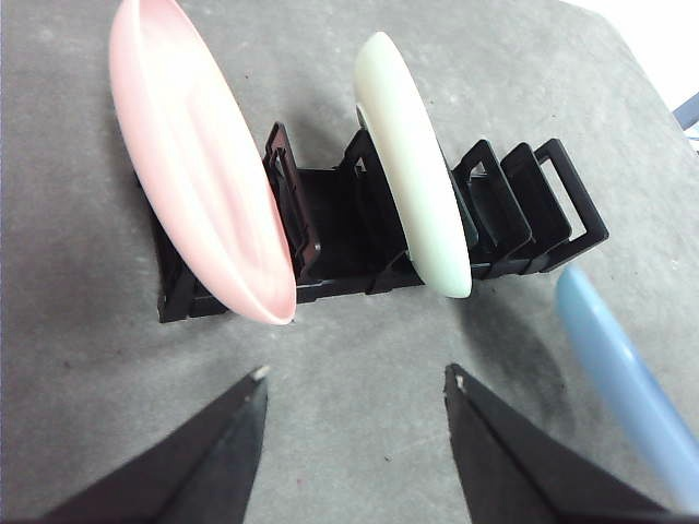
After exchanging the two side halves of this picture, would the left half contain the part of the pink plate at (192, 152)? no
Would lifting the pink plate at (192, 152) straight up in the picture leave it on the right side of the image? no
